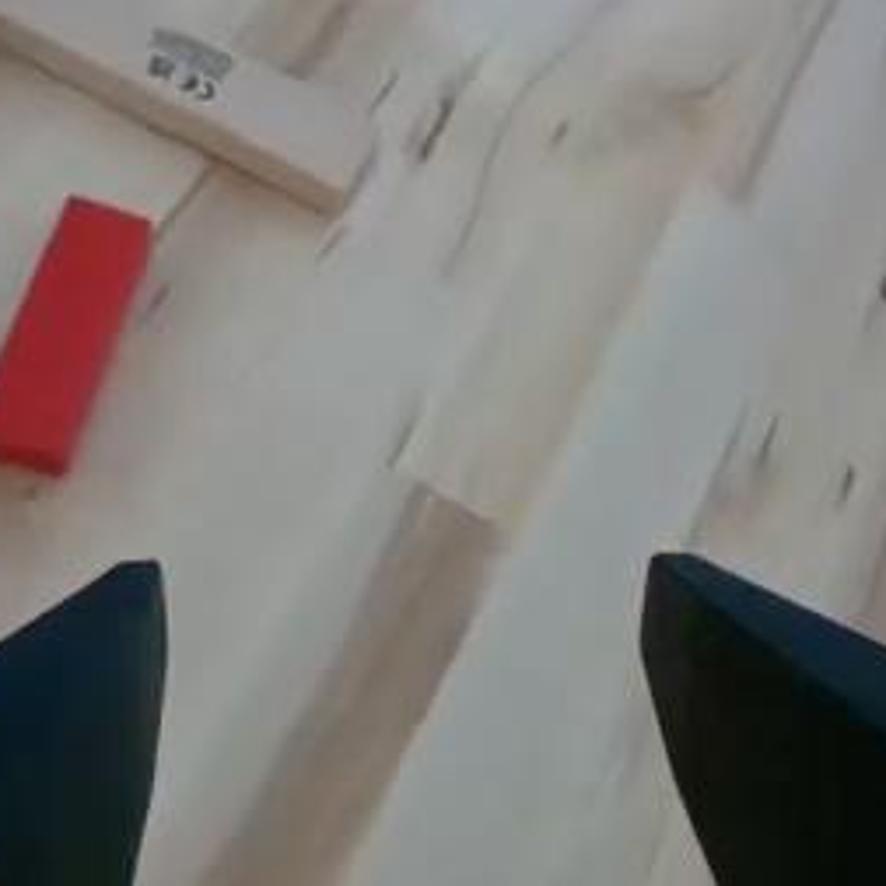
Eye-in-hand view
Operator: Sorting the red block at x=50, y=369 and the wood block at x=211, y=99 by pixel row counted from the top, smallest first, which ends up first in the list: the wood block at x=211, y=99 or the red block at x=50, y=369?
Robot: the wood block
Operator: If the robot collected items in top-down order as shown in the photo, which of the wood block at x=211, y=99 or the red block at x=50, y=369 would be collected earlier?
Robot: the wood block
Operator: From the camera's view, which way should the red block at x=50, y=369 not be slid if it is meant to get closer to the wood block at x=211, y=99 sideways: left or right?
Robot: left
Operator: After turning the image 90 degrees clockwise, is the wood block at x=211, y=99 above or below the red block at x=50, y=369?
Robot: below
